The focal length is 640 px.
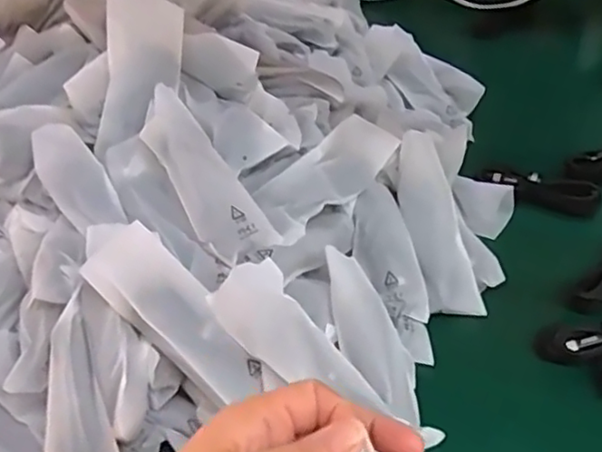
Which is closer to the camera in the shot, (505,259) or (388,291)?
(388,291)

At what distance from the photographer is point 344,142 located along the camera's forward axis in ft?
1.73

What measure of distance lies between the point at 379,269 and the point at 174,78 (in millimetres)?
222

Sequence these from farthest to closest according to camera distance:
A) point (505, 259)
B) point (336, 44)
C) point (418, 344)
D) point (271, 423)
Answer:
point (336, 44) > point (505, 259) > point (418, 344) > point (271, 423)

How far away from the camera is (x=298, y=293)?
45.8 cm

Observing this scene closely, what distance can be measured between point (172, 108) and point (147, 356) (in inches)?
7.16

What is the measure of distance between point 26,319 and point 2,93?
21.1 centimetres

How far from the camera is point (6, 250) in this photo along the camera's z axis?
477 mm

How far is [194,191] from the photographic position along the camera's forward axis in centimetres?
45.7

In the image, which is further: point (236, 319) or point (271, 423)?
point (236, 319)

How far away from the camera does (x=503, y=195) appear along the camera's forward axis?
0.57m

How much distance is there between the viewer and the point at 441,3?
0.87 metres

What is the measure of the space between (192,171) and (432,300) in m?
0.21

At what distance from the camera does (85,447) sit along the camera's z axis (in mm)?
402

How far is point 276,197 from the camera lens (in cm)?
48.0

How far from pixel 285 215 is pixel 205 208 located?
0.207ft

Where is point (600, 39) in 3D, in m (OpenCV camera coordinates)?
(0.462, -0.287, 0.981)

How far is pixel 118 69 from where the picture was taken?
48.6cm

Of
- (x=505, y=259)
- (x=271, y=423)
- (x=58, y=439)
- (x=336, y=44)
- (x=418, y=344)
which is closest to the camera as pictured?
(x=271, y=423)

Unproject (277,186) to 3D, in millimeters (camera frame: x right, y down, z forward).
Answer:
(-18, -30, 487)

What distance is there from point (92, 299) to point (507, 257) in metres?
0.35

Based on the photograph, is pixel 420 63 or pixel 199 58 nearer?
pixel 199 58

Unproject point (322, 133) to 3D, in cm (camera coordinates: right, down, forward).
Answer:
(1.8, -7.8, 54.0)
